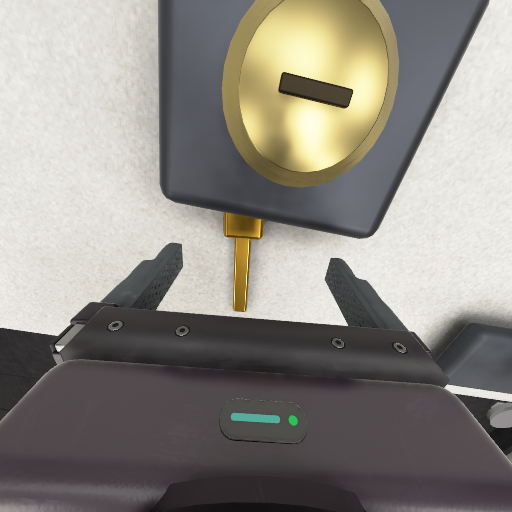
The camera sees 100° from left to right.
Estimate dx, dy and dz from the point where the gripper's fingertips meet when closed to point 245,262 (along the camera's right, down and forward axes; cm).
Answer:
(-1.0, 0.2, 4.9)

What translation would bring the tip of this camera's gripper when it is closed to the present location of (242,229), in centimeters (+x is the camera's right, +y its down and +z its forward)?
(-1.2, -2.9, 3.2)

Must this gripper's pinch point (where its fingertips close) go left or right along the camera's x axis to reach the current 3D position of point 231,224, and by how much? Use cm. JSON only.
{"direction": "left", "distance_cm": 2.2}

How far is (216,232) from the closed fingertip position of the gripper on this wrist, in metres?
0.07

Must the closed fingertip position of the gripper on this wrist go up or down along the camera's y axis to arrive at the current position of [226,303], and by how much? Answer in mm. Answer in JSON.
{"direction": "down", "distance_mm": 51}

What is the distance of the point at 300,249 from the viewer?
215 mm

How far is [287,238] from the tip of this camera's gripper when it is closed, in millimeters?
60

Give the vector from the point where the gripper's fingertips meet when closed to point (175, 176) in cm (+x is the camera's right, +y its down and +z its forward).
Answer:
(-5.1, -5.5, -2.8)

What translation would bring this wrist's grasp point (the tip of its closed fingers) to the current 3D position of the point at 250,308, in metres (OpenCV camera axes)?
(-0.006, 0.057, 0.088)

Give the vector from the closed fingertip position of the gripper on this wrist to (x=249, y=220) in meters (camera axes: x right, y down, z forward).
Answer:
(-0.006, -0.036, 0.028)

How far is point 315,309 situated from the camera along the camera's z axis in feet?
0.82

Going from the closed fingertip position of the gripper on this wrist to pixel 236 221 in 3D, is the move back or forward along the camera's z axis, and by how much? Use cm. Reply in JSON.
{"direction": "forward", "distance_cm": 2.9}

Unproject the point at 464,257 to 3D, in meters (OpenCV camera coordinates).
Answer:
(0.211, 0.002, 0.217)

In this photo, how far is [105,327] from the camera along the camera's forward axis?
66 mm

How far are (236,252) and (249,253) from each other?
0.042 ft

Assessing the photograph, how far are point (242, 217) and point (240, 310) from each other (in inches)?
4.28

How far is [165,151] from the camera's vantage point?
0.13 meters

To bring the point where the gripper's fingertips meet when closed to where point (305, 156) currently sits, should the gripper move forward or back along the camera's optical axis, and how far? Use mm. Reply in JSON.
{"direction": "back", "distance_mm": 68}

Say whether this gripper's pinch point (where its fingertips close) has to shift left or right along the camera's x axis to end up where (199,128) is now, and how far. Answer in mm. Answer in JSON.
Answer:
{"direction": "left", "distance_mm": 32}
